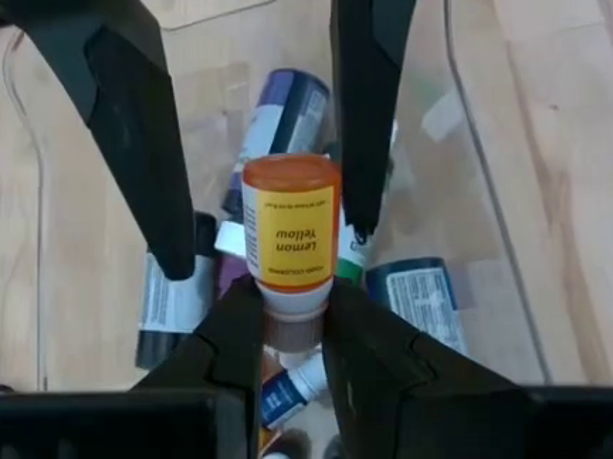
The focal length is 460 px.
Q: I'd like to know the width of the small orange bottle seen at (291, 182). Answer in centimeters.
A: The breadth of the small orange bottle seen at (291, 182) is about 1.8 cm.
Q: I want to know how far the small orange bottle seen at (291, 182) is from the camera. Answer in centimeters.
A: Measured from the camera, the small orange bottle seen at (291, 182) is 8.5 cm away.
